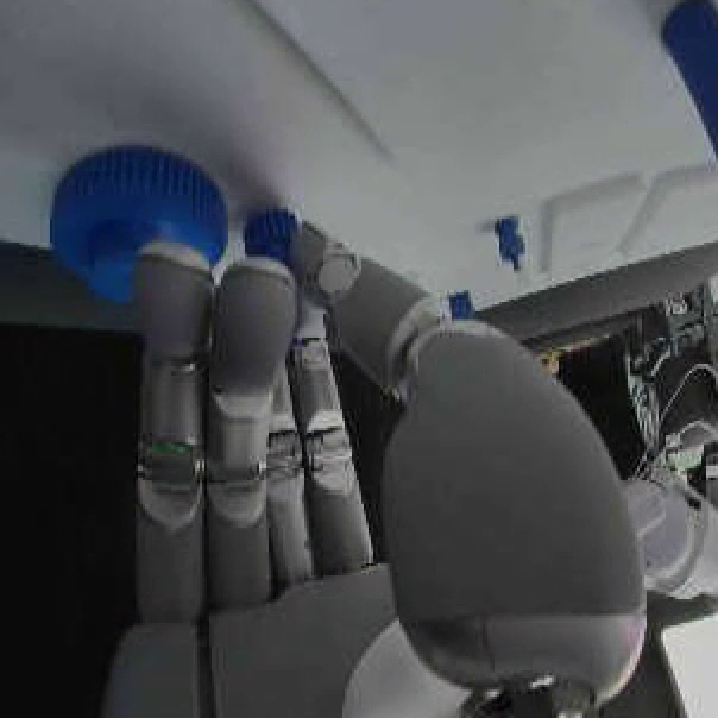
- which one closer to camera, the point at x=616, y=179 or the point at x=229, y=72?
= point at x=229, y=72
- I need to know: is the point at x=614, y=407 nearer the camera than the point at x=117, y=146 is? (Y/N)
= N
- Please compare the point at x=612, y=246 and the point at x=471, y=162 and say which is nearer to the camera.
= point at x=471, y=162
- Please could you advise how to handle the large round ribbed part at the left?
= Grip it gently by its ribbed rim.
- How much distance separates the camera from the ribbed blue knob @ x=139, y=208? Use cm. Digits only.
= 8
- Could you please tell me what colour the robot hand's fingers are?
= The robot hand's fingers are grey.
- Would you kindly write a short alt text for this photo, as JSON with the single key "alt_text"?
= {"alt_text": "A robot hand reaching up towards ribbed parts on a pale panel"}
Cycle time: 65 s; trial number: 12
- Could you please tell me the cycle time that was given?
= 65 s
